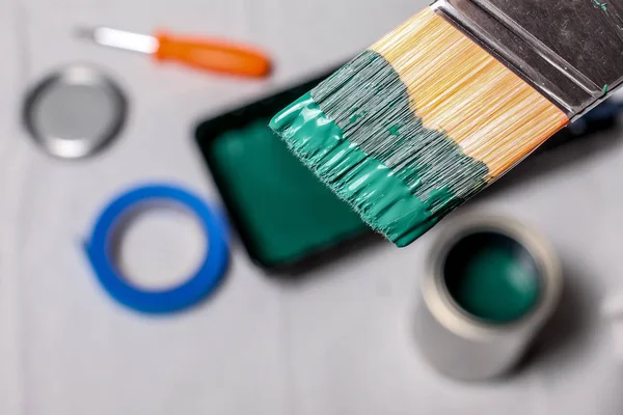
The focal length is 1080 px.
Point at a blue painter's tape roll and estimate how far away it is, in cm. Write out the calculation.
Position in the image: (163, 296)
Opposite edges: (87, 241), (227, 261)
Size in pixels = sqrt((227 - 87)**2 + (261 - 241)**2) = 141 px
True size ~ 11.5 cm
Depth = focal length * true size / size in pixels = 1080 * 11.5 / 141 = 88.1 cm
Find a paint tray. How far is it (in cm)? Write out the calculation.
Position in the image: (274, 189)
Opposite edges: (224, 114), (322, 261)
Size in pixels = sqrt((322 - 224)**2 + (261 - 114)**2) = 177 px
True size ~ 14.5 cm
Depth = focal length * true size / size in pixels = 1080 * 14.5 / 177 = 88.5 cm
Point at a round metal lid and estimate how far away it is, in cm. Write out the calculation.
Position in the image: (75, 112)
Opposite edges: (25, 123), (126, 100)
Size in pixels = sqrt((126 - 25)**2 + (123 - 100)**2) = 104 px
True size ~ 8.8 cm
Depth = focal length * true size / size in pixels = 1080 * 8.8 / 104 = 91.4 cm
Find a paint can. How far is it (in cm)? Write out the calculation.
Position in the image: (486, 297)
Opposite edges: (451, 376), (517, 222)
Size in pixels = sqrt((517 - 451)**2 + (376 - 222)**2) = 168 px
True size ~ 12.1 cm
Depth = focal length * true size / size in pixels = 1080 * 12.1 / 168 = 77.8 cm
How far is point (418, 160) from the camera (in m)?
0.598
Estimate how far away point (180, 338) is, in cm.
86.8
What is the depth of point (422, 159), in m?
0.597
